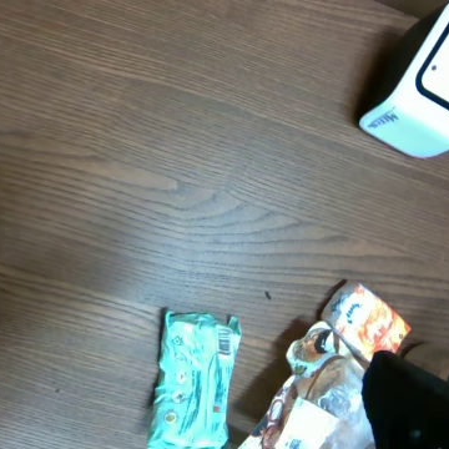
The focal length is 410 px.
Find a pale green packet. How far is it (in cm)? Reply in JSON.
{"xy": [198, 341], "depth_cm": 36.8}
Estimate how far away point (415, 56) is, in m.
0.361
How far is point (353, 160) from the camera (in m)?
0.425
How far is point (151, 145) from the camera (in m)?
0.393
